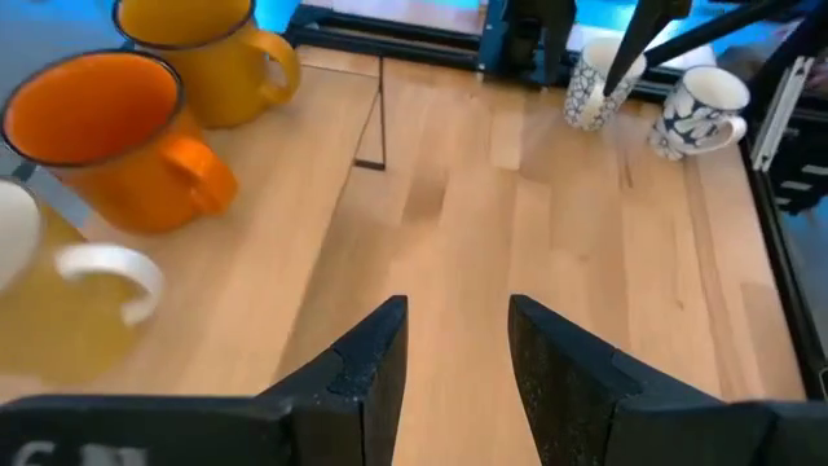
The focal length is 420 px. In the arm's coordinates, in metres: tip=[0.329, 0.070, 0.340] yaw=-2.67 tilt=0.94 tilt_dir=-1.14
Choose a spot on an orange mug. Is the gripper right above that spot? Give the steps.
Orange mug: pixel (110, 135)
Going straight down, the gripper lands at: (410, 461)
Gap right in the image ≈ -0.243 m
Gap up in the image ≈ 0.204 m
Image right, in the arm's axes = (cos(yaw), sin(yaw)) = (cos(-2.67), sin(-2.67)) = (-0.891, -0.454)
Image up, in the arm's axes = (-sin(yaw), cos(yaw)) = (0.454, -0.891)
Move = gap right × image right + gap up × image up = -0.243 × (-0.891, -0.454) + 0.204 × (0.454, -0.891) = (0.309, -0.071) m
Goal = tip + move = (0.329, 0.070) + (0.309, -0.071) = (0.638, -0.001) m
Length of the move = √(0.309² + (-0.071)²) = 0.317 m
Lined up (within 0.02 m)? 0.317 ≥ 0.02, so no
